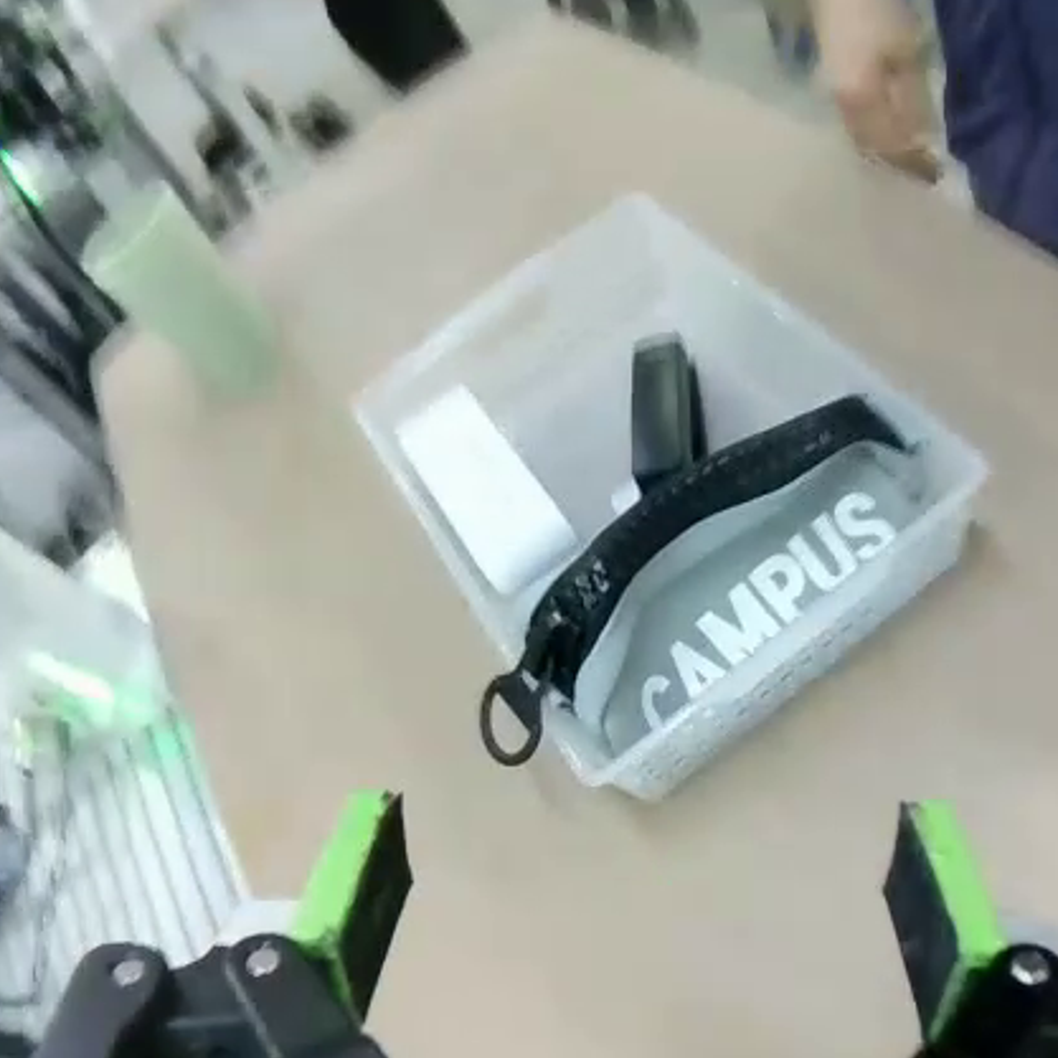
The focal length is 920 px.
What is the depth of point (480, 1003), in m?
0.417
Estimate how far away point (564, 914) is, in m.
0.423
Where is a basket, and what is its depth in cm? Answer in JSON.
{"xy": [894, 572], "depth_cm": 37.8}
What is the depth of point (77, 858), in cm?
74.2
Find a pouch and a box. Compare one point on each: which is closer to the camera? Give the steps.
Pouch: pixel (782, 594), depth: about 40.5 cm
Box: pixel (488, 483), depth: about 46.5 cm
Depths: 40.5 < 46.5
Answer: pouch
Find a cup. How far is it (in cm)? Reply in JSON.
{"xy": [194, 293], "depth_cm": 65.4}
